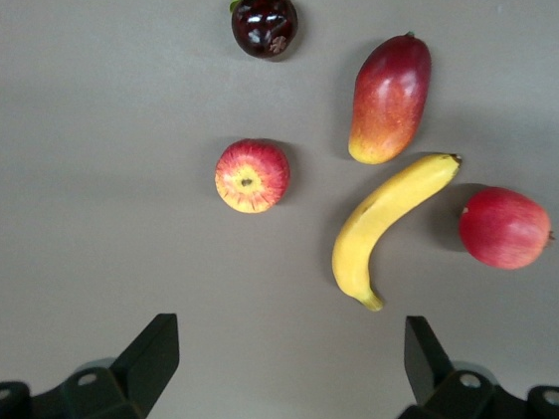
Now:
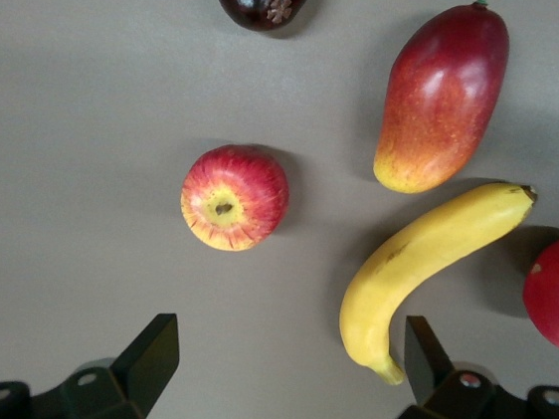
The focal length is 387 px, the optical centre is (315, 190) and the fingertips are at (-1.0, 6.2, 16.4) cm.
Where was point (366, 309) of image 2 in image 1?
[351, 250]
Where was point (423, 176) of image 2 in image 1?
[382, 150]
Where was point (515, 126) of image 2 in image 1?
[444, 114]
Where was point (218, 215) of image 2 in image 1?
[243, 187]
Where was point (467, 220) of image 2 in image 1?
[415, 179]
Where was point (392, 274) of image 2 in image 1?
[367, 222]
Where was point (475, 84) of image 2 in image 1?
[410, 86]
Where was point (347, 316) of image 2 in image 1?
[338, 257]
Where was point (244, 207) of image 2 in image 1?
[262, 179]
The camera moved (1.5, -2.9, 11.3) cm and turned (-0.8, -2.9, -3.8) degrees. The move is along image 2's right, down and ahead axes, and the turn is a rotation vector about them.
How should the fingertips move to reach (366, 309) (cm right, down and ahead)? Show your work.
Same point in image 1: (351, 250)
Lens distortion: small
Without the rotation = (351, 250) rotated by (0.8, 2.9, 3.8) degrees = (367, 248)
Shift in y = 248 - 309 = -61 px
Pixels from centre = 248 - 190 = 58 px
Depth = (focal length * move down - pixels from centre * move ahead) / shift = (387 * (-2.9) - 58 * 11.3) / (-61) = (-1122.3 - 655.4) / (-61) = -1777.7 / (-61) = 29.1 cm
Right of the camera = (x - centre x) * depth / focal length = (366 - 315) * 29.1 / 387 = 3.8 cm
Down from the camera = (y - centre y) * depth / focal length = (309 - 190) * 29.1 / 387 = 8.9 cm
From the fingertips = (right, down, depth) - fingertips = (3.8, 8.9, 29.1) - (-1.0, 6.2, 16.4) = (4.8, 2.7, 12.7) cm
Would closing now pinch that exact spot? no
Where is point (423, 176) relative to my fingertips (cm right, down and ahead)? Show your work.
Same point in image 1: (382, 150)
Lens distortion: small
Without the rotation = (382, 150) rotated by (0.8, 2.9, 3.8) degrees = (405, 149)
Shift in y = 149 - 176 = -27 px
Pixels from centre = 149 - 190 = -41 px
Depth = (focal length * move down - pixels from centre * move ahead) / shift = (387 * (-2.9) - (-41) * 11.3) / (-27) = (-1122.3 - (-463.3)) / (-27) = -659 / (-27) = 24.4 cm
Right of the camera = (x - centre x) * depth / focal length = (423 - 315) * 24.4 / 387 = 6.8 cm
Down from the camera = (y - centre y) * depth / focal length = (176 - 190) * 24.4 / 387 = -0.9 cm
From the fingertips = (right, down, depth) - fingertips = (6.8, -0.9, 24.4) - (-1.0, 6.2, 16.4) = (7.8, -7.1, 8.0) cm
Would closing now pinch that exact spot? no
